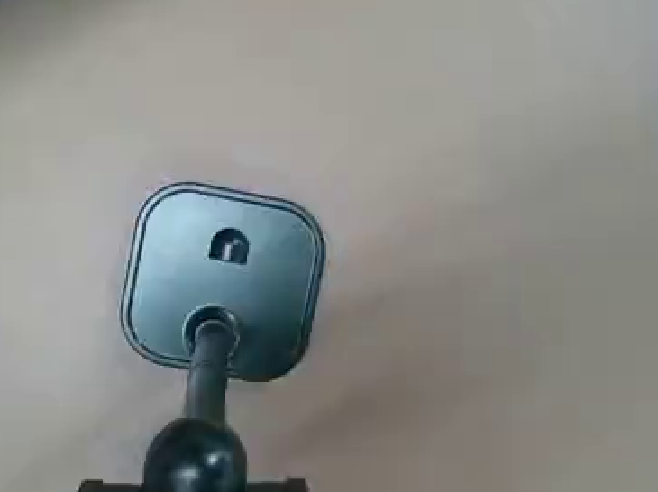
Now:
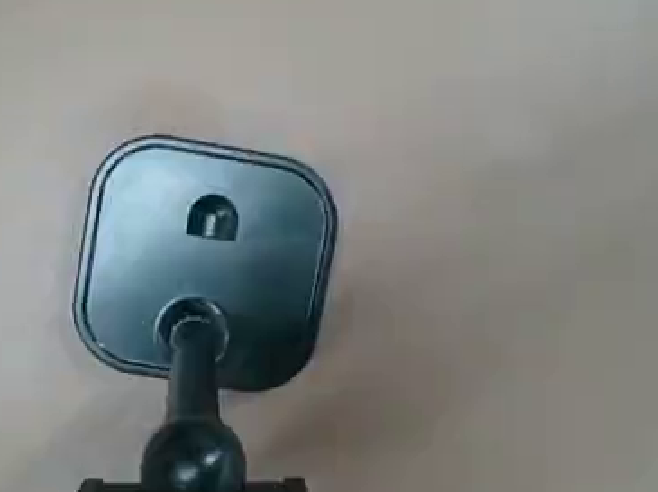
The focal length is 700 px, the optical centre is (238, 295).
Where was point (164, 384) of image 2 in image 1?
[187, 376]
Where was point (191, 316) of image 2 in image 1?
[211, 319]
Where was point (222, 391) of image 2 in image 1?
[231, 384]
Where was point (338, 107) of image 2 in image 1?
[327, 161]
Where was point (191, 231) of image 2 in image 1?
[212, 256]
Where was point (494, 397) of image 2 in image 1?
[450, 390]
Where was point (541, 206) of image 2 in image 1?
[487, 239]
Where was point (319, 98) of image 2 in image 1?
[313, 154]
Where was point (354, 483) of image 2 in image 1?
[338, 457]
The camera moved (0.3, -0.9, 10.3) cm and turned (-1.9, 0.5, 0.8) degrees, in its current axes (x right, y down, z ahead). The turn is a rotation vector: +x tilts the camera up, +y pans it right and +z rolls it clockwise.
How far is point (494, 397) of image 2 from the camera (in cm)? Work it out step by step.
Match in image 1: (450, 390)
Lens distortion: small
Corrected for the turn = (450, 390) rotated by (1.9, -0.5, -0.8) degrees = (444, 363)
Shift in x = 444 - 494 = -50 px
Pixels from centre = 444 - 238 = 206 px
Depth = (focal length × move right - pixels from centre × move ahead) / shift = (700 × 0.3 - 206 × 10.3) / (-50) = (210 - 2121.8) / (-50) = -1911.8 / (-50) = 38.2 cm
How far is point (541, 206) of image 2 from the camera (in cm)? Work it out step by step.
Match in image 1: (487, 239)
Lens distortion: small
Corrected for the turn = (487, 239) rotated by (1.9, -0.5, -0.8) degrees = (480, 212)
Shift in x = 480 - 541 = -61 px
Pixels from centre = 480 - 238 = 242 px
Depth = (focal length × move right - pixels from centre × move ahead) / shift = (700 × 0.3 - 242 × 10.3) / (-61) = (210 - 2492.6) / (-61) = -2282.6 / (-61) = 37.4 cm
